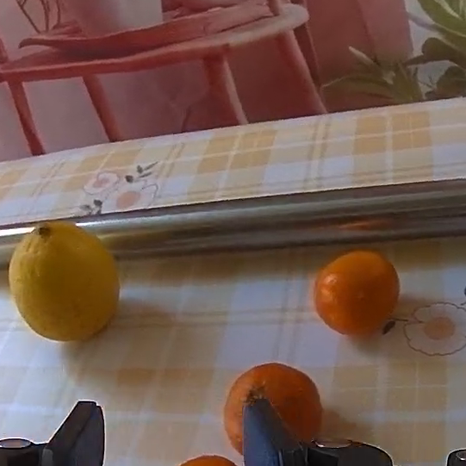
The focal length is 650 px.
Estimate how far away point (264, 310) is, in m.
0.311
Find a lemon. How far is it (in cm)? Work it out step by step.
Pixel: (64, 277)
Opposite edges: (63, 222), (63, 340)
Size in pixels = 340 − 222 = 118 px
Physical size ≈ 5.8 cm
Distance = focal length × physical size ÷ size in pixels = 650 × 5.8 ÷ 118 = 31.9 cm
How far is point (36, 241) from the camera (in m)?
0.304
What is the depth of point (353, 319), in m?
0.266
